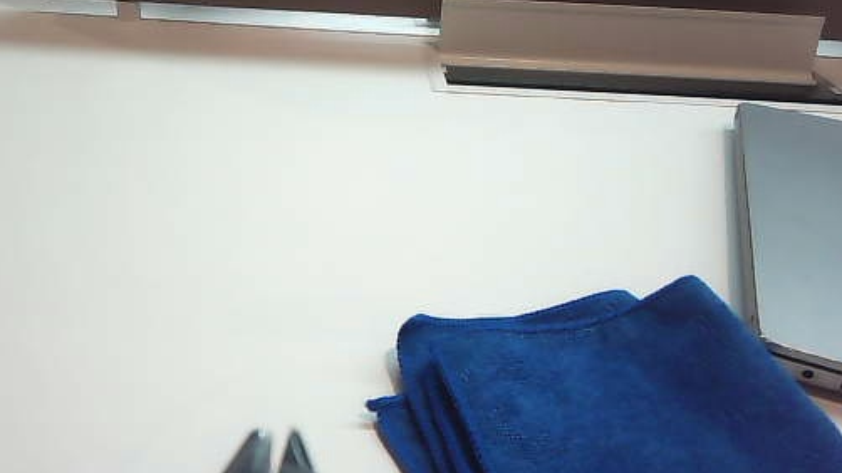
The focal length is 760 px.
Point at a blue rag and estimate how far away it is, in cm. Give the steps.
Position in the image: (638, 425)
Opposite edges: (376, 415), (826, 415)
Apparent size = 826 − 376 = 450 px
True size ≈ 17.4 cm
Distance from the camera = focal length × true size ÷ apparent size = 760 × 17.4 ÷ 450 = 29.4 cm
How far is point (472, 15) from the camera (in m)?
0.74
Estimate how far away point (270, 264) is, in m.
0.41
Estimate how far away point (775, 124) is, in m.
0.57
